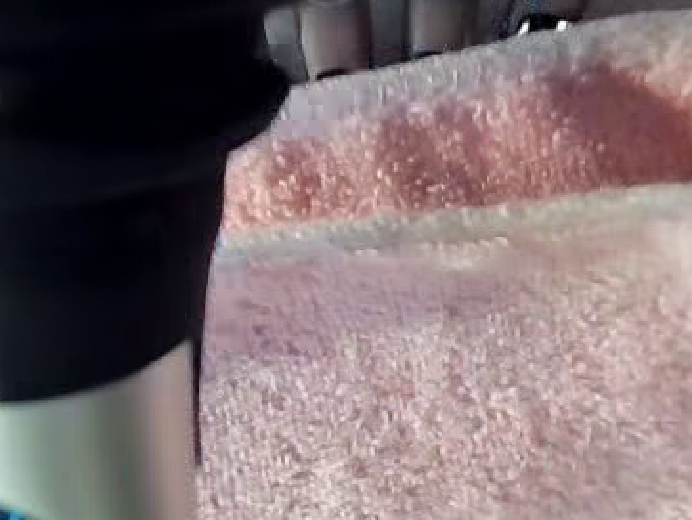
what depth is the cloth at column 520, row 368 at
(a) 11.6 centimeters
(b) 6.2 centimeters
(a)
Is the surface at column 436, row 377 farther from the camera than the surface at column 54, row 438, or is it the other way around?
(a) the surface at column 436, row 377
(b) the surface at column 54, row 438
(a)
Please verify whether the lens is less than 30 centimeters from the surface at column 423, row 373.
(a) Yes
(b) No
(a)
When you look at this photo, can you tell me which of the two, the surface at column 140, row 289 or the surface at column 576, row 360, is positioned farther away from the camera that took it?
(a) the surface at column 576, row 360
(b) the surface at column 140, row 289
(a)
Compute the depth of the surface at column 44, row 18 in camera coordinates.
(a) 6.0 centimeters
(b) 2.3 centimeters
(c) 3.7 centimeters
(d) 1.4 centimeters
(c)
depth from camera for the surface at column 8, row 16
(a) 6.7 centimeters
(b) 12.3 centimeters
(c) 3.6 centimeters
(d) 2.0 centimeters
(c)
